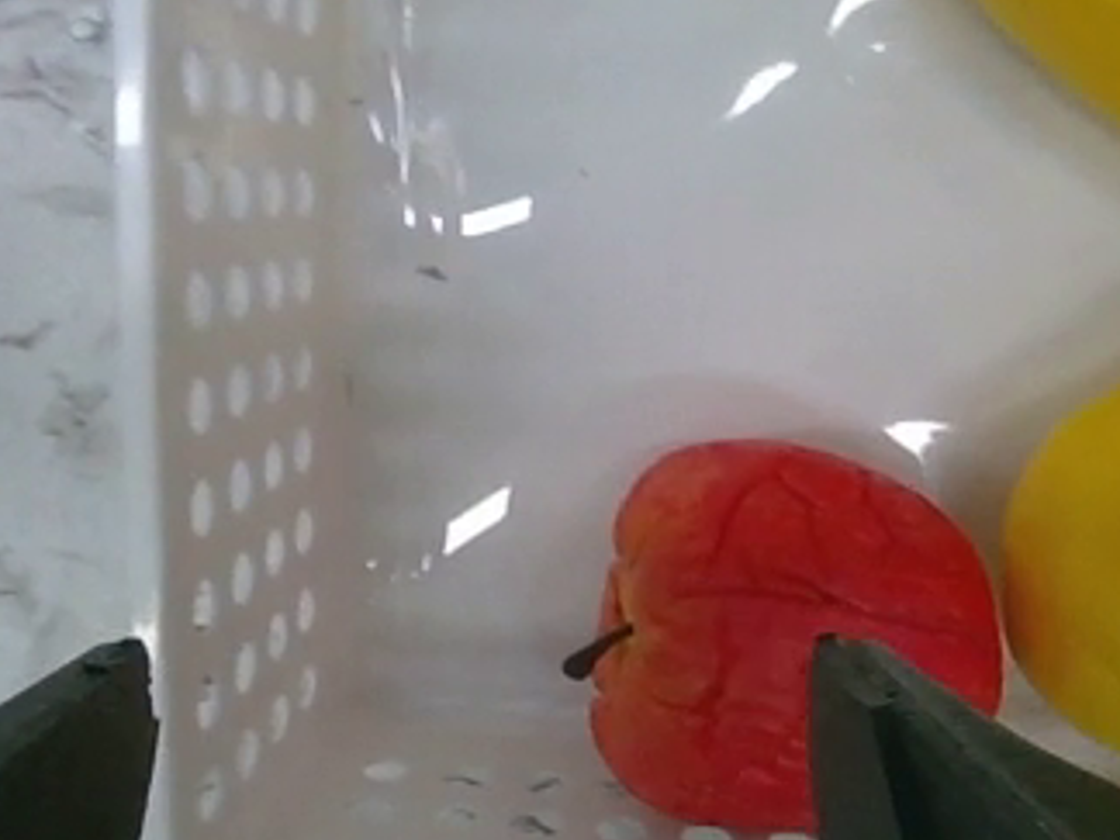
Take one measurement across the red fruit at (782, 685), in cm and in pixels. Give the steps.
Real span ≈ 6.0 cm
Endpoints: (736, 827), (854, 466)
Span in the image = √((854 - 736)² + (827 - 466)²) = 380 px
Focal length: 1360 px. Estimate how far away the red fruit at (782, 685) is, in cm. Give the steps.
Depth = focal length × real span / span in the image = 1360 × 6.0 / 380 = 21.5 cm
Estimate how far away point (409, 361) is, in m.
0.255
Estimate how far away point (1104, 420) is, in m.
0.217
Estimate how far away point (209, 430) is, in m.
0.197
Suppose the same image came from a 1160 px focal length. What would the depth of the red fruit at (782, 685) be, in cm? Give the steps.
Depth = focal length × real span / span in the image = 1160 × 6.0 / 380 = 18.3 cm
